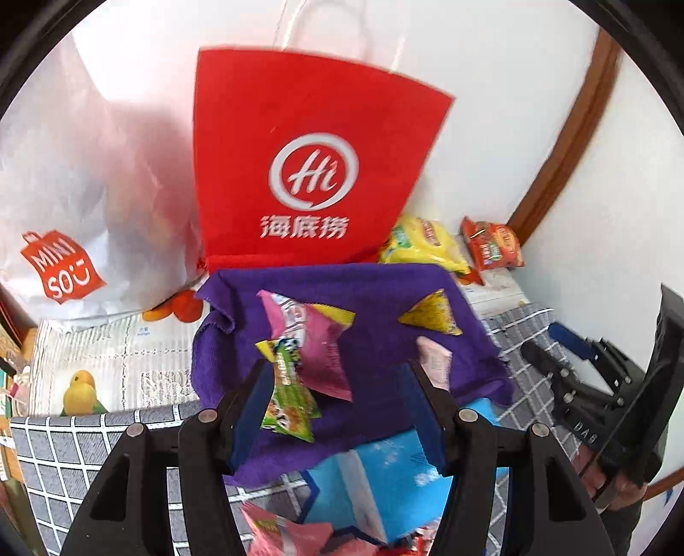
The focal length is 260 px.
The surface at x=377, y=447 from the surface at x=496, y=395, distance? 19.8 cm.
The surface at x=303, y=255 from the surface at x=272, y=424, distance? 19.4 cm.
The surface at x=426, y=420 from the surface at x=359, y=74, distance? 23.4 cm.
What's the distance from my viewpoint to the surface at x=496, y=395? 27.6 cm.
How far from the camera would you say the surface at x=272, y=424 is? 18.4 cm.
If I'm looking through this camera, how far away is the surface at x=377, y=447? 17.8 cm.
